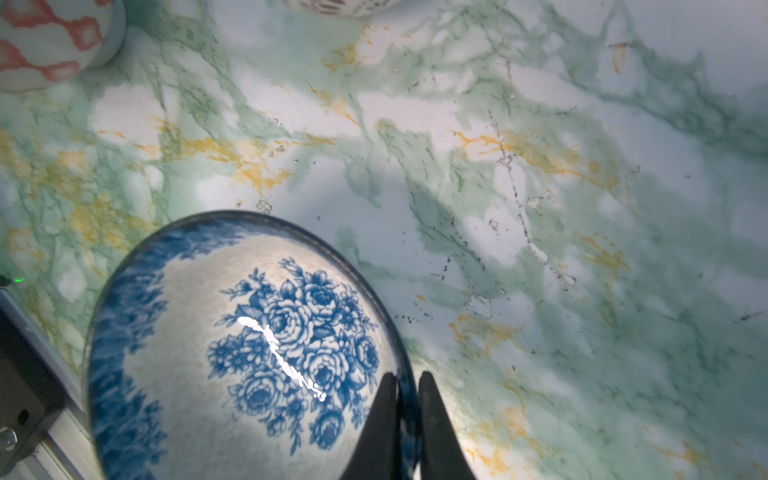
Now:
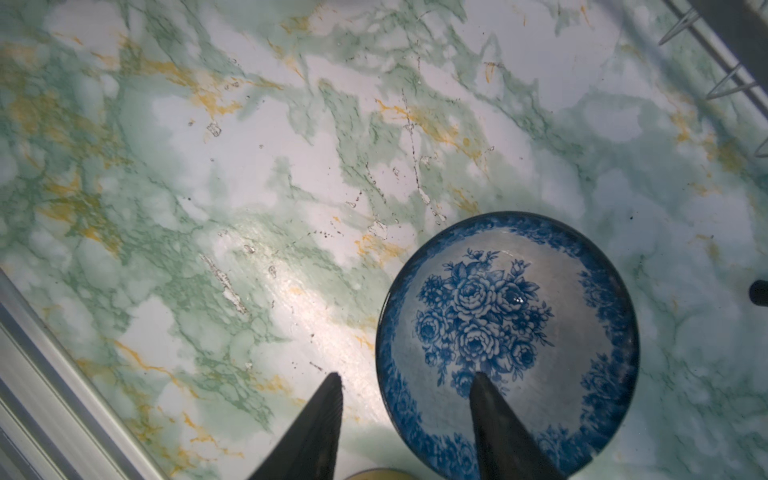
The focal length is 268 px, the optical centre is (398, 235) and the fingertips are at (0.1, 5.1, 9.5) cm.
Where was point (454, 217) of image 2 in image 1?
[587, 278]
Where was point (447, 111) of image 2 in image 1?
[558, 127]
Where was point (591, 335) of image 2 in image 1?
out of view
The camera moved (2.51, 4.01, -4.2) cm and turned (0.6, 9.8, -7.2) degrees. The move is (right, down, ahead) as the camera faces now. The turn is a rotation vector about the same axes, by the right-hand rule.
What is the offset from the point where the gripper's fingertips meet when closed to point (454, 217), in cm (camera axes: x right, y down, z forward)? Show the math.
Match in image 1: (587, 278)
Lens distortion: small
Corrected for the turn = (587, 278) rotated by (-0.6, -9.8, 7.2) degrees = (519, 295)
Shift in y = 295 - 217 = 78 px
Pixels from centre = 295 - 235 = 60 px
Depth = (focal length × move down - pixels from centre × move ahead) / shift = (268 × 4.01 - 60 × (-4.2)) / 78 = (1074.68 - (-252)) / 78 = 1326.68 / 78 = 17.0 cm
Right of the camera = (x - centre x) × depth / focal length = (454 - 398) × 17.0 / 268 = 3.6 cm
Down from the camera = (y - centre y) × depth / focal length = (217 - 235) × 17.0 / 268 = -1.1 cm
Offset = (right, down, depth) - fingertips = (3.6, -1.1, 17.0) - (0.1, 5.1, 9.5) = (3.5, -6.2, 7.5) cm
Would closing now pinch that exact spot? no
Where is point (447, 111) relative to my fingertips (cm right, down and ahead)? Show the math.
Match in image 1: (558, 127)
Lens distortion: small
Corrected for the turn = (558, 127) rotated by (-0.6, -9.8, 7.2) degrees = (511, 155)
Shift in x = 511 - 447 = 64 px
Pixels from centre = 511 - 398 = 113 px
Depth = (focal length × move right - pixels from centre × move ahead) / shift = (268 × 2.51 - 113 × (-4.2)) / 64 = (672.68 - (-474.6)) / 64 = 1147.28 / 64 = 17.9 cm
Right of the camera ≈ 3.2 cm
Down from the camera ≈ -7.8 cm
Offset = (right, down, depth) - fingertips = (3.2, -7.8, 17.9) - (0.1, 5.1, 9.5) = (3.1, -12.9, 8.4) cm
Would closing now pinch that exact spot? no
